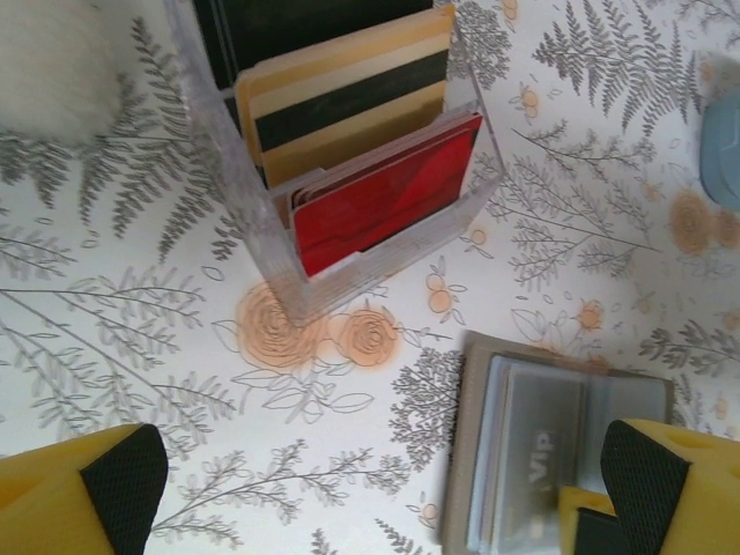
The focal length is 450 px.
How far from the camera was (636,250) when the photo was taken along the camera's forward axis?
289 millimetres

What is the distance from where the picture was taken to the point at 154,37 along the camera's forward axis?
0.187 m

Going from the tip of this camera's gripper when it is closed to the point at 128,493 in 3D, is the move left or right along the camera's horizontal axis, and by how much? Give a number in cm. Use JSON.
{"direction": "left", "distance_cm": 4.7}

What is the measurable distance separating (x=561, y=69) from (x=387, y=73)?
16.6 cm

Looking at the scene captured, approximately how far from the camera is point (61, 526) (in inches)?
2.58

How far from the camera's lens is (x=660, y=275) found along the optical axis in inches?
11.64

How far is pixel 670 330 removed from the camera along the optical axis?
0.295 metres

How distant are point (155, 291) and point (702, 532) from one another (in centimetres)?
18.0

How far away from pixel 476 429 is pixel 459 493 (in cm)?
3.1

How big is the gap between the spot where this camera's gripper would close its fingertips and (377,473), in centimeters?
12.8

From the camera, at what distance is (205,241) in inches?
7.40

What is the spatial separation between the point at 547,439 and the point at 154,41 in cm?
26.4

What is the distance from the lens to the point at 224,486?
7.19 inches

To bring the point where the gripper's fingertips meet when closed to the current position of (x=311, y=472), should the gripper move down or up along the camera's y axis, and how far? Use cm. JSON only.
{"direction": "down", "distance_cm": 5.1}

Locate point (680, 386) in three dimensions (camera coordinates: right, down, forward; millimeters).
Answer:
(202, 71, 294)

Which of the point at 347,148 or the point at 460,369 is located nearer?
the point at 347,148

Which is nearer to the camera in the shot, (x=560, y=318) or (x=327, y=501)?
(x=327, y=501)

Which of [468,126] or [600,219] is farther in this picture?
[600,219]

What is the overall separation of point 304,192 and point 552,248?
0.550ft

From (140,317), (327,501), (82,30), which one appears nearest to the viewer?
(82,30)

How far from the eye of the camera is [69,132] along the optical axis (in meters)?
0.161

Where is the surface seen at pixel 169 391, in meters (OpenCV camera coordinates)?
(-0.081, 0.045, 0.178)

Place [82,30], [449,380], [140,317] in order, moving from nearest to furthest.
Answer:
[82,30] → [140,317] → [449,380]

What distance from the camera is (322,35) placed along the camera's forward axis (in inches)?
5.92

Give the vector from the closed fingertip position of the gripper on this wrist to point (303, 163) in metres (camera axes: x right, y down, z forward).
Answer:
(-0.028, -0.076, 0.071)

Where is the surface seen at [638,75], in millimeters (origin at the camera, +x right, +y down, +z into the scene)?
(181, -138, 305)

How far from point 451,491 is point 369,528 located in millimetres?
42
